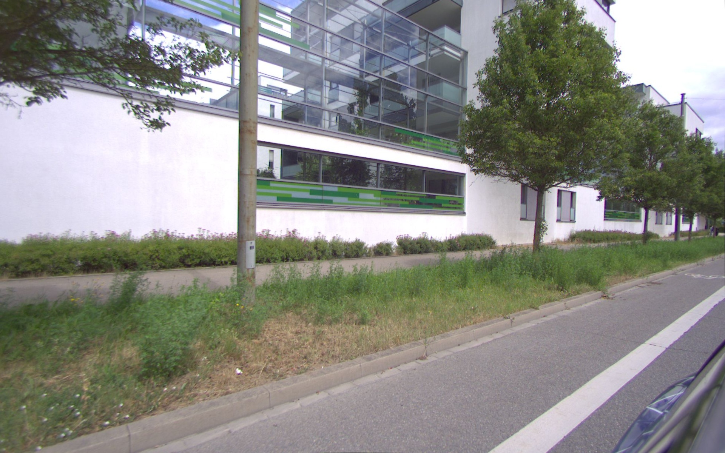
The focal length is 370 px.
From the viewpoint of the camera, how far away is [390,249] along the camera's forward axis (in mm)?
14283

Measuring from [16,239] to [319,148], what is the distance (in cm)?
887

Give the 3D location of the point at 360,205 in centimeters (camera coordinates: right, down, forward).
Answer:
(13, -64, 1537)

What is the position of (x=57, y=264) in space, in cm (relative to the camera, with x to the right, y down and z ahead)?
(-640, 88, 800)

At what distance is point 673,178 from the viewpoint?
1585 centimetres

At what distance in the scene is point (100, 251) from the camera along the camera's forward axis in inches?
334

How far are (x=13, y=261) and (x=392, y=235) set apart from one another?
40.3 ft

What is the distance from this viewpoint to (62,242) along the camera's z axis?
8445mm

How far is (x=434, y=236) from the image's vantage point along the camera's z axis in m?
18.3

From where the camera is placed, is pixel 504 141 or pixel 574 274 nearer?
pixel 574 274

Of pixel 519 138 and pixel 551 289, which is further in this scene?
pixel 519 138

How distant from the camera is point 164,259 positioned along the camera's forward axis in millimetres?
9300

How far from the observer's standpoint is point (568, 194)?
93.3ft

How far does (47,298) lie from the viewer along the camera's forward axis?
608cm

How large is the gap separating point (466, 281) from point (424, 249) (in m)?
7.67

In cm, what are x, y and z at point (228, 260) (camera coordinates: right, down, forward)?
(-357, 102, 1036)

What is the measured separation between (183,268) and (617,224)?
3935 centimetres

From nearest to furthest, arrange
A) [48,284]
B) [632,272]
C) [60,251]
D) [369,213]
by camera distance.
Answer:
1. [48,284]
2. [60,251]
3. [632,272]
4. [369,213]

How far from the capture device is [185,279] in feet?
27.0

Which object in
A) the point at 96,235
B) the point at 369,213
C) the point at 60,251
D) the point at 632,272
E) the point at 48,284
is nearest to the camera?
the point at 48,284

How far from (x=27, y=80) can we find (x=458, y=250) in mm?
15935

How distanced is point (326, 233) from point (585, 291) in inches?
345

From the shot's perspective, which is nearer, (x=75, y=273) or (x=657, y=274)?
(x=75, y=273)
